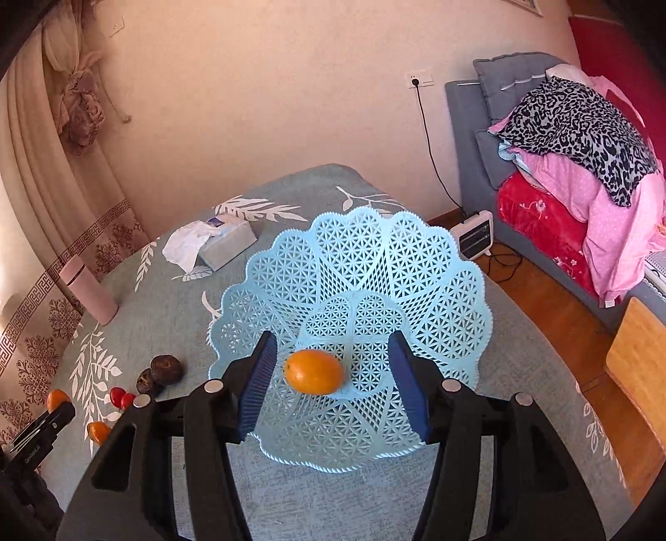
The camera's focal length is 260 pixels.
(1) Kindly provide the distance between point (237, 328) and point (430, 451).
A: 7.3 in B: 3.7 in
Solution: A
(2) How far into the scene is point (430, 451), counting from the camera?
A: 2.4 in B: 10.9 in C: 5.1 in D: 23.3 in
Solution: C
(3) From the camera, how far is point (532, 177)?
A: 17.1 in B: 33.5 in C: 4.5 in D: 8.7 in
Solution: B
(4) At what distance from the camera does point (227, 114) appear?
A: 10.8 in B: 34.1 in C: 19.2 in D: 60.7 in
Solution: B
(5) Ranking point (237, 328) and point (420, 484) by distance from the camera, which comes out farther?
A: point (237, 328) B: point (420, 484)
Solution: A
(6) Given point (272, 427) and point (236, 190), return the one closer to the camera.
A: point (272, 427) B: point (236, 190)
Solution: A
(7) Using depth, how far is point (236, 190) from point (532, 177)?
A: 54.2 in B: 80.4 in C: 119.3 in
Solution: A
